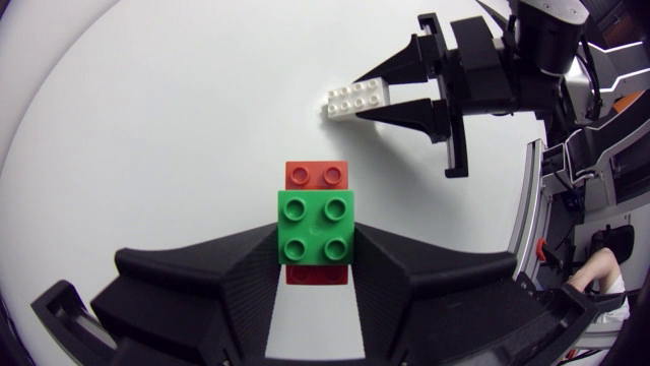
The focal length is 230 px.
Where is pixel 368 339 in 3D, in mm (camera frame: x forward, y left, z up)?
(61, -18, -59)

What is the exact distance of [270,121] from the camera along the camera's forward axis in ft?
0.786

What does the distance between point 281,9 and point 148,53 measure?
0.686 feet

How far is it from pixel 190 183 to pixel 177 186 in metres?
0.016

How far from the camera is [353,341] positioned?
7.52 inches

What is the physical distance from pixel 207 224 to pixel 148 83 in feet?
0.643

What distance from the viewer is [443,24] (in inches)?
14.37

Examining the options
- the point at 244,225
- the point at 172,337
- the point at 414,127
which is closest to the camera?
the point at 172,337

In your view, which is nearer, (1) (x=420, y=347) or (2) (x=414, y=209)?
(1) (x=420, y=347)

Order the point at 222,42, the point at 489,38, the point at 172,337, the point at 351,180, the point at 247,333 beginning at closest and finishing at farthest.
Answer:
the point at 172,337 → the point at 247,333 → the point at 489,38 → the point at 351,180 → the point at 222,42

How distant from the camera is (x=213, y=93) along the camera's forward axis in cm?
23.8

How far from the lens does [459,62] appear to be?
0.148 metres

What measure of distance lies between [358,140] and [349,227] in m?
0.168

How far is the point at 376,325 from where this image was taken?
2.16 inches

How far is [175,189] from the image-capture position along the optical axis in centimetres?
20.4

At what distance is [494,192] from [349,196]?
12.12 inches

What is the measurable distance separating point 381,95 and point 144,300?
218mm

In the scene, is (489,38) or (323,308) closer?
(489,38)

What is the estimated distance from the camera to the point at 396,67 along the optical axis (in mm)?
187

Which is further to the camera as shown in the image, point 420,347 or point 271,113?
point 271,113

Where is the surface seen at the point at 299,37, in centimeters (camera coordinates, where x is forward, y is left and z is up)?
(28.0, 2.0, 17.4)

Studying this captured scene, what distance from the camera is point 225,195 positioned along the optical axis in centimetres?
21.2

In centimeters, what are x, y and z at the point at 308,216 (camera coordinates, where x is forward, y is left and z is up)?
(9.7, 0.2, -2.2)
